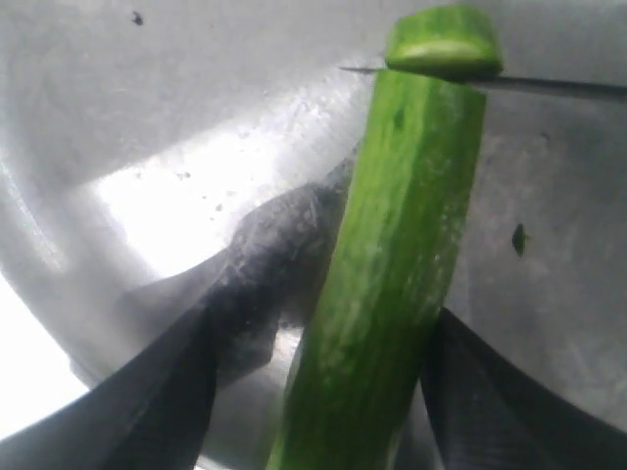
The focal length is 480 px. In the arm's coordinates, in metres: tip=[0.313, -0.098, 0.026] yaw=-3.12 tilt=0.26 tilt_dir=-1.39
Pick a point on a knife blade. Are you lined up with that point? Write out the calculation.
Knife blade: at (549, 86)
Where the gripper would land: (318, 341)
Offset right in the picture ≈ 0.055 m
Offset up in the picture ≈ 0.063 m
Picture right, in the arm's axes = (cos(yaw), sin(yaw)) = (cos(-3.12), sin(-3.12)) = (-1.000, -0.022)
Picture up, in the arm's axes = (-sin(yaw), cos(yaw)) = (0.022, -1.000)
Move = offset right · picture right + offset up · picture up = 0.055 · (-1.000, -0.022) + 0.063 · (0.022, -1.000) = (-0.054, -0.064) m
Goal = tip + move = (0.313, -0.098) + (-0.054, -0.064) = (0.259, -0.162) m
Length of the move = √((-0.054)² + (-0.064)²) = 0.084 m
Lined up (within 0.02 m)? 0.084 ≥ 0.02, so no
